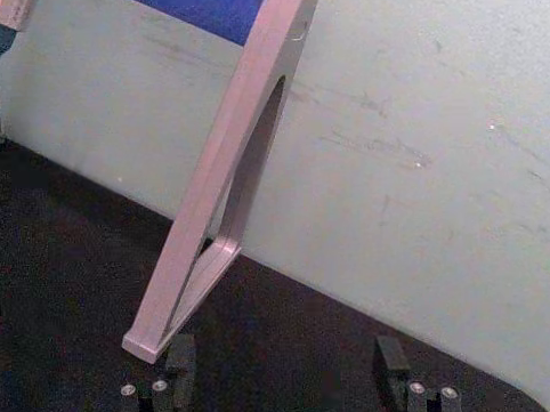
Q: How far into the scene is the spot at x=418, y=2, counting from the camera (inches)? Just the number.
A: 14
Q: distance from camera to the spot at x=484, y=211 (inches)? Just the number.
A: 15
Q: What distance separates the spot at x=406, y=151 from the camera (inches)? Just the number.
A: 15
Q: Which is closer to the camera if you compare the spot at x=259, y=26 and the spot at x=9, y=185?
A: spot at x=259, y=26
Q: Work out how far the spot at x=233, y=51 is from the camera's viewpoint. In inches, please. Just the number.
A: 16
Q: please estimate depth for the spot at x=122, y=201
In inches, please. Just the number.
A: 18
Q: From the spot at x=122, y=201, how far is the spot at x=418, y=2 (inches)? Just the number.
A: 13
